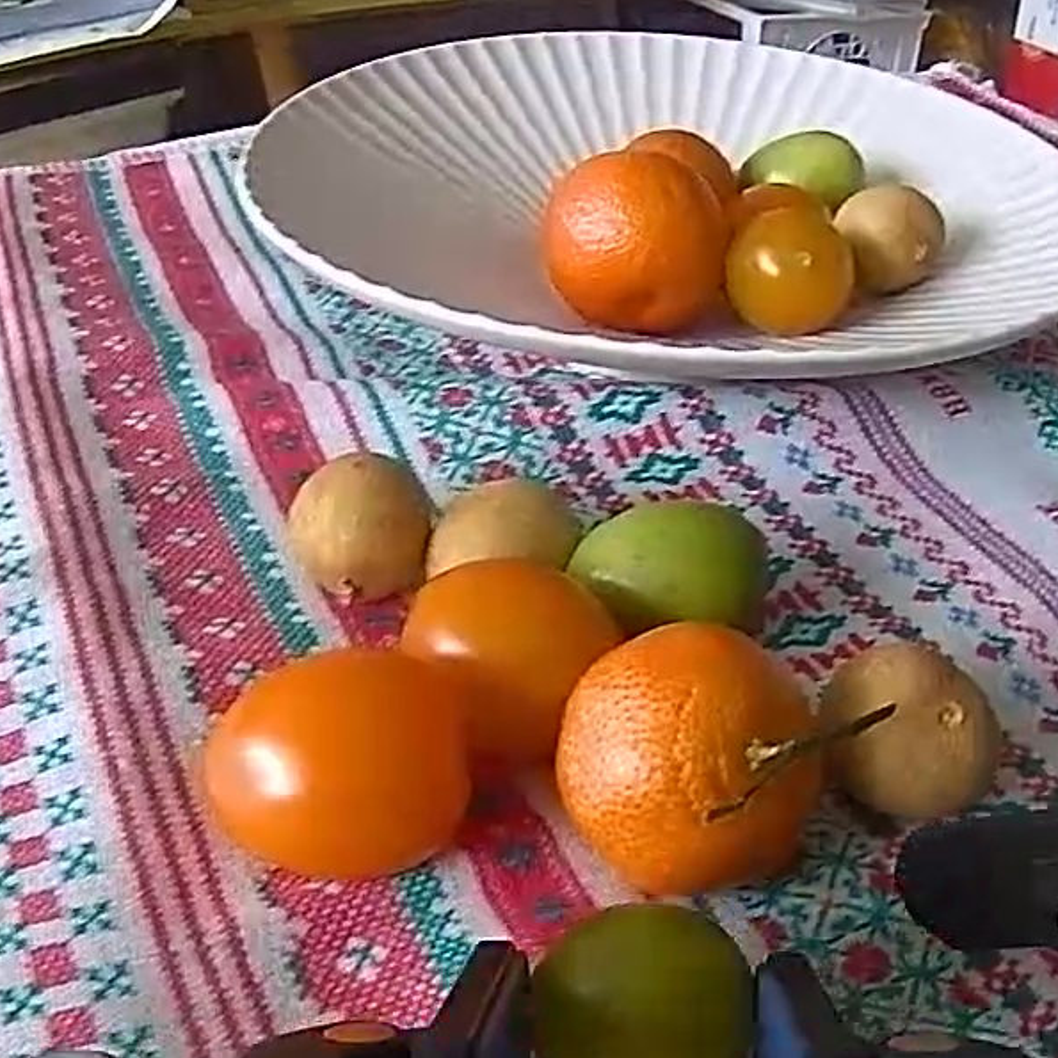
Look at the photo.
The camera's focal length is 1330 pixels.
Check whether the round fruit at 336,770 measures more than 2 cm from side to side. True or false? true
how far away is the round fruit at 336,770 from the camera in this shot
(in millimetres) Approximately 174 mm.
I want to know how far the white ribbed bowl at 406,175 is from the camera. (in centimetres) 32.6 cm, roughly.
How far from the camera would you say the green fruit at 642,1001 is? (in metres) The green fruit at 642,1001 sits about 0.146 m away.
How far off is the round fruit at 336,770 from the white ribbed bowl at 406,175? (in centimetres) It's about 20.9 cm.
